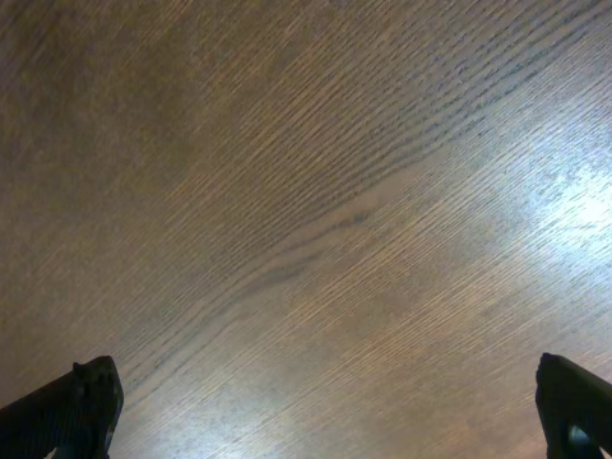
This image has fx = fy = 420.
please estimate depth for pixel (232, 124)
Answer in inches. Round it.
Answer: 8 in.
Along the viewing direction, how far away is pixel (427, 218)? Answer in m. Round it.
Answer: 0.23 m.
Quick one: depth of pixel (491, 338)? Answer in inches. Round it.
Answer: 10 in.
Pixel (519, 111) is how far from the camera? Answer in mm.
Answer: 204 mm.
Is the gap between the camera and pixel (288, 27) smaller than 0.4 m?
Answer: Yes.
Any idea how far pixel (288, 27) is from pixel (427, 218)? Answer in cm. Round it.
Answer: 12 cm.
